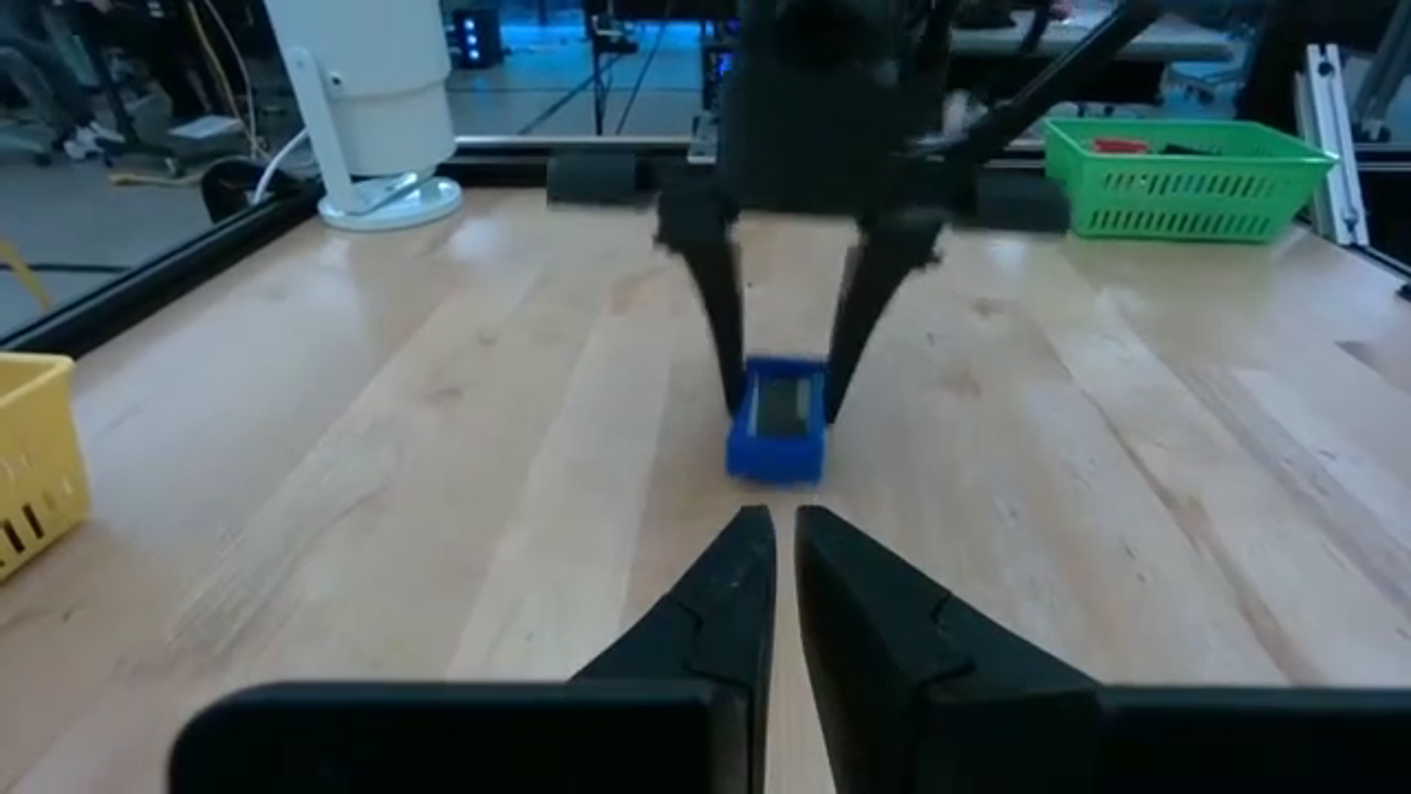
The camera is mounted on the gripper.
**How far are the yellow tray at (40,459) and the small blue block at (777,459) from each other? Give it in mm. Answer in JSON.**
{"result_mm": 243}

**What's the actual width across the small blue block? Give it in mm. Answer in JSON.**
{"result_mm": 33}

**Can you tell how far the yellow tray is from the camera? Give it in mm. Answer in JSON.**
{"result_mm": 230}

